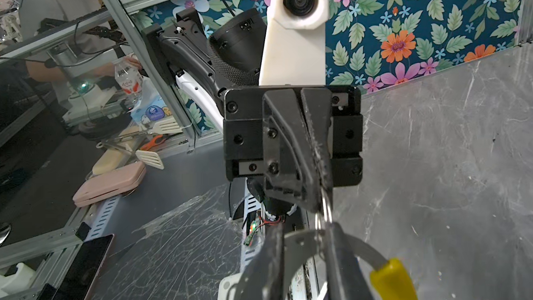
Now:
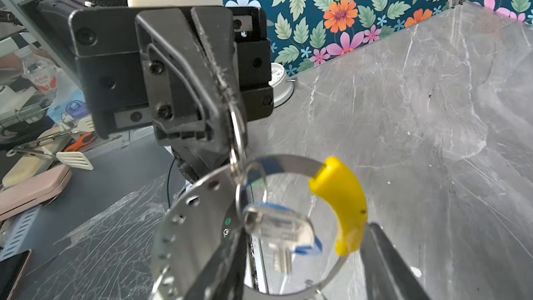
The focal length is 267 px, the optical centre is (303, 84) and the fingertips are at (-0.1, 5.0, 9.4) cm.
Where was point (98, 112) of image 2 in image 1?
[229, 160]
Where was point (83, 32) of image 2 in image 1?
[230, 103]
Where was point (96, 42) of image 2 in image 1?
[237, 111]
